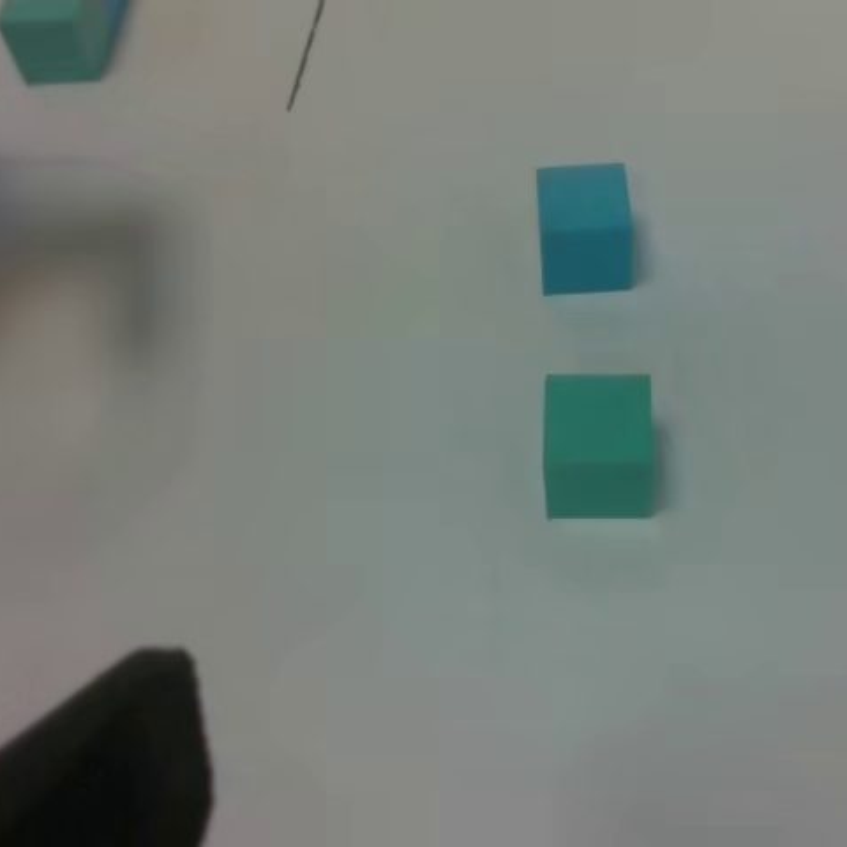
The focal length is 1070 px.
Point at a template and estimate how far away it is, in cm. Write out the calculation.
Location: (59, 39)
Edges: (6, 42), (117, 42)
Size in the image = 117 − 6 = 111 px
True size ≈ 5.8 cm
Distance = focal length × true size / size in the image = 1070 × 5.8 / 111 = 55.9 cm
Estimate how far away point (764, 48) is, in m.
0.60
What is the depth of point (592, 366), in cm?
46.0
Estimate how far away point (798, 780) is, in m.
0.35
